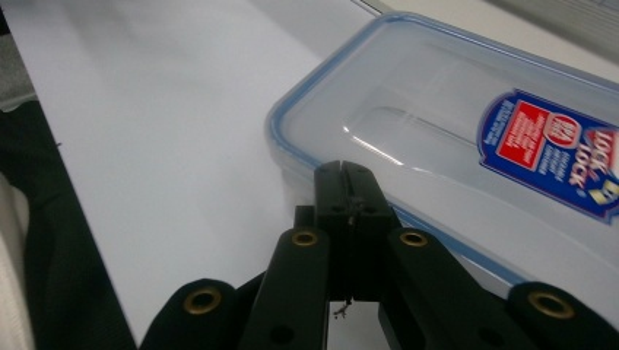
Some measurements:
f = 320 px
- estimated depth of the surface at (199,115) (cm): 21.7
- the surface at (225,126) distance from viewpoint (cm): 21.3
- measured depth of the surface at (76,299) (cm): 18.3
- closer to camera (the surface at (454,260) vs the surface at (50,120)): surface at (454,260)
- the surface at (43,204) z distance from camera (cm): 22.2
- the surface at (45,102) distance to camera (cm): 21.9
